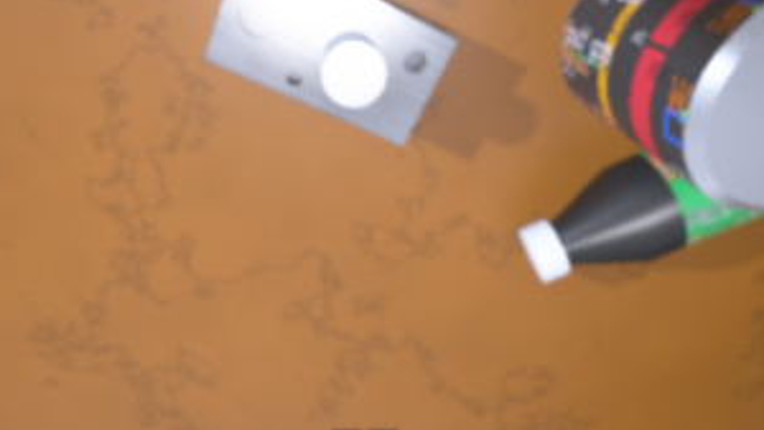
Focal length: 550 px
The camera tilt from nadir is 29°.
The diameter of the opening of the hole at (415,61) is 1.0 cm.
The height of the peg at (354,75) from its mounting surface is 2.6 cm.
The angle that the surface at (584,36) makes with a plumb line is 0°.
